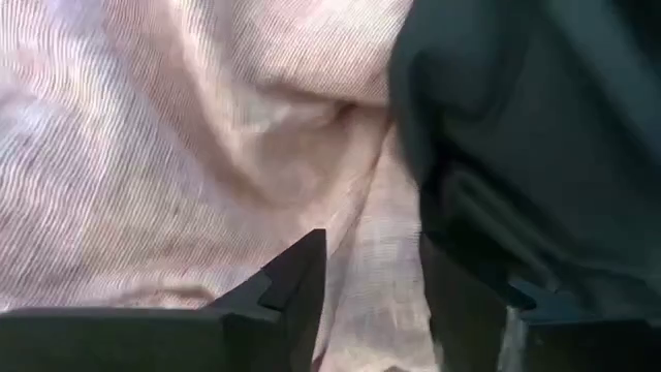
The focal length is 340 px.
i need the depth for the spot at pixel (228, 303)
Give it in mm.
Around 62 millimeters.
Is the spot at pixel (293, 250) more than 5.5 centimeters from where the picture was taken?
Yes
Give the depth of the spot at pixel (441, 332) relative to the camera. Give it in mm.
Looks like 87 millimeters.
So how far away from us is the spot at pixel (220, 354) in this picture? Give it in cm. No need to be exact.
I'd estimate 4 centimeters.
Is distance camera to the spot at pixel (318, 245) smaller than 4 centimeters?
No
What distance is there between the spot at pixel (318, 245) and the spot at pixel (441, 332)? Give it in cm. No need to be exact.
roughly 4 centimeters
